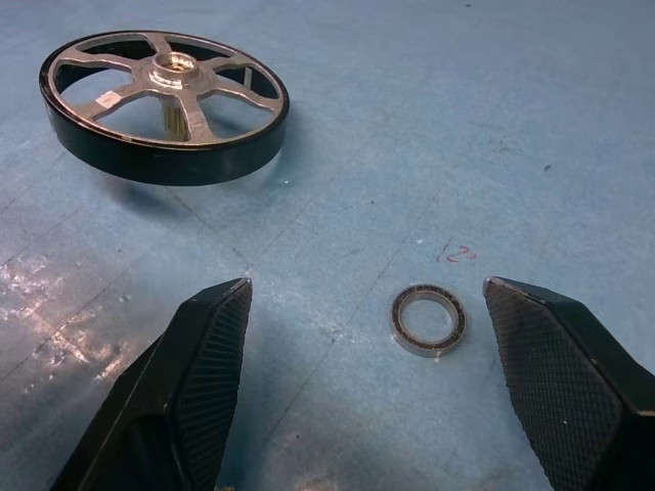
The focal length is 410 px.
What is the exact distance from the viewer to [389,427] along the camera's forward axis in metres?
0.10

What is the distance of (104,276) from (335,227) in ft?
0.26

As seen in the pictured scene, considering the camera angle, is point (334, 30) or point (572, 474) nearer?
point (572, 474)

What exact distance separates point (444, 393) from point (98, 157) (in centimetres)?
12.3

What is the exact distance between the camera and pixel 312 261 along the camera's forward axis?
0.440 ft

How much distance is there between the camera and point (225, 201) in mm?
151

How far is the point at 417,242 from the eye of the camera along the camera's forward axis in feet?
0.45

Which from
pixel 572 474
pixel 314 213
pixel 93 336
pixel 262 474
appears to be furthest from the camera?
pixel 314 213

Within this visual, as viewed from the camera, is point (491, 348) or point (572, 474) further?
point (491, 348)

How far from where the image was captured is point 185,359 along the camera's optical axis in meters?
0.07

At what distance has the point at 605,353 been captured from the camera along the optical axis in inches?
2.61

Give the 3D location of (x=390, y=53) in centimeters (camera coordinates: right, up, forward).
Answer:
(3.8, 10.5, 21.9)

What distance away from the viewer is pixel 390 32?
235 millimetres

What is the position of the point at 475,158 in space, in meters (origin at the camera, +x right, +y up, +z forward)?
(0.064, 0.036, 0.166)

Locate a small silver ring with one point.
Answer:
(429, 318)

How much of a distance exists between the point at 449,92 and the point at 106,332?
178mm

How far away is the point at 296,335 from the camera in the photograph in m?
0.12

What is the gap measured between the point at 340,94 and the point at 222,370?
152mm
